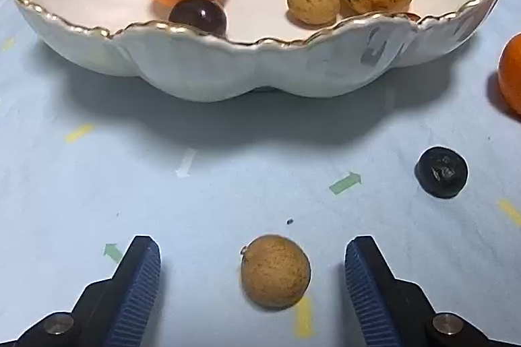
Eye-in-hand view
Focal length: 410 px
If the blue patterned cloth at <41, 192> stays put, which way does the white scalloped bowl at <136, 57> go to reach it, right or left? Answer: left
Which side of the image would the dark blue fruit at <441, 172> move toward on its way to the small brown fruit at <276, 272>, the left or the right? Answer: left
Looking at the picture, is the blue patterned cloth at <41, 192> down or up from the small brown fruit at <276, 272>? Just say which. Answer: up
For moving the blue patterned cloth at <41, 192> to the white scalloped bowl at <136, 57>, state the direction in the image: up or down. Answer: up
